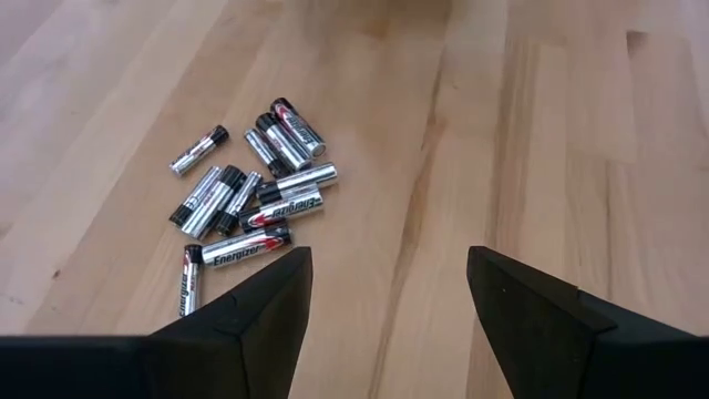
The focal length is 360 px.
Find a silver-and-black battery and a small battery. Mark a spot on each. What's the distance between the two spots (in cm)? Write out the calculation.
Silver-and-black battery: pixel (197, 225), depth ≈ 20.9 cm
Small battery: pixel (306, 136), depth ≈ 23.3 cm
Offset across the image ≈ 8.2 cm
Depth offset = 23.3 - 20.9 = 2.4 cm
Straight-line distance = √(offset across the image² + depth offset²) = √(8.2² + 2.4²) = 8.5 cm
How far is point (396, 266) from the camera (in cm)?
20.9
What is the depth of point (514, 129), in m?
0.251
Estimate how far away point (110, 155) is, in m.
0.242
